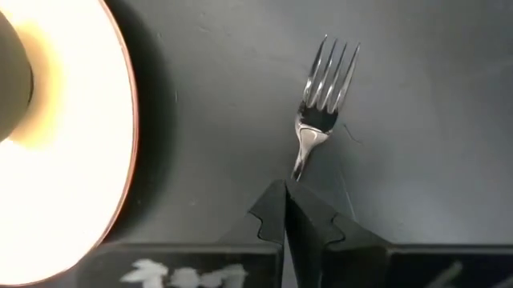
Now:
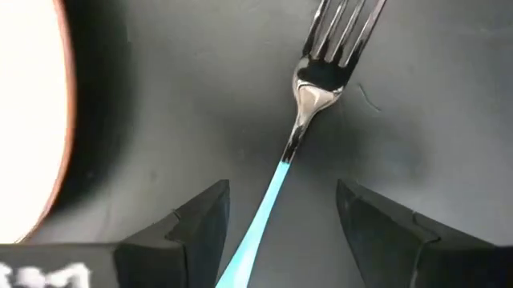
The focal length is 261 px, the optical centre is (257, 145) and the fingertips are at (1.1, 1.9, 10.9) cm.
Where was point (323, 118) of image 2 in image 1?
[319, 152]
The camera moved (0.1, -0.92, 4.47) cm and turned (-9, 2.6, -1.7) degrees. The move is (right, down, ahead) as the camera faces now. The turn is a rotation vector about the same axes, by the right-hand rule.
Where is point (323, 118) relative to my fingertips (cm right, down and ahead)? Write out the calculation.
In image 1: (319, 152)
Lens distortion: small
With the camera's turn undone = (319, 152) rotated by (9, -2.6, 1.7) degrees = (307, 113)
Parallax in x = 307 - 323 = -16 px
Pixels from centre = 307 - 257 = 50 px
Depth = (focal length * move right - pixels from centre * move ahead) / parallax = (261 * 0.1 - 50 * 4.47) / (-16) = (26.1 - 223.5) / (-16) = -197.4 / (-16) = 12.3 cm
Right of the camera = (x - centre x) * depth / focal length = (323 - 257) * 12.3 / 261 = 3.1 cm
Down from the camera = (y - centre y) * depth / focal length = (118 - 145) * 12.3 / 261 = -1.3 cm
From the fingertips = (right, down, depth) - fingertips = (3.1, -1.3, 12.3) - (1.1, 1.9, 10.9) = (2.0, -3.2, 1.4) cm
Between the fingers? no
